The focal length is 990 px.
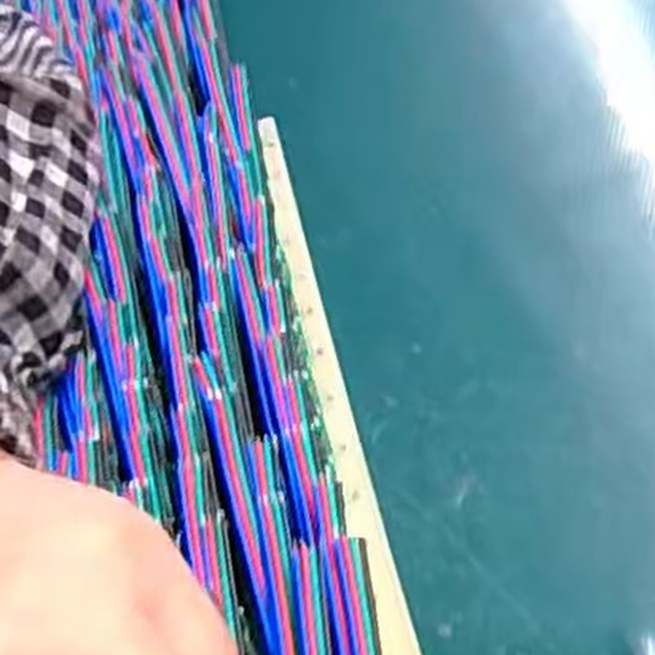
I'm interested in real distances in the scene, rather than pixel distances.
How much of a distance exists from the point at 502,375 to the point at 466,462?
1.04 inches

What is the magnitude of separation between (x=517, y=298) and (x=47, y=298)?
123mm

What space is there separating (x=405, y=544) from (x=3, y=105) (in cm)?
14.5

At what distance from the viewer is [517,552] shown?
0.249 meters

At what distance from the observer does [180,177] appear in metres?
0.280

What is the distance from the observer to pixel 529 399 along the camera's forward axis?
26.4 cm

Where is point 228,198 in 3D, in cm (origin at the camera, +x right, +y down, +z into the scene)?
(-2.5, -3.4, 26.8)

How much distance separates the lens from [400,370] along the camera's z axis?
275 mm

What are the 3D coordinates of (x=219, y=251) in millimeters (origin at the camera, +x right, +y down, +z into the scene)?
(-26, -20, 259)

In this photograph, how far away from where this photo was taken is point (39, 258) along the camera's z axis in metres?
0.230

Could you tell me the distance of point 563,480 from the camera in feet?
0.832

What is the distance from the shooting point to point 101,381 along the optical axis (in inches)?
10.19

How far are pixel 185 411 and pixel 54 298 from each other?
0.039 metres

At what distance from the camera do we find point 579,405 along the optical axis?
260mm

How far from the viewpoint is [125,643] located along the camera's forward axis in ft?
0.525

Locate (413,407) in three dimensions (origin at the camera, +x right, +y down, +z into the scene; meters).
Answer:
(0.024, 0.022, 0.269)
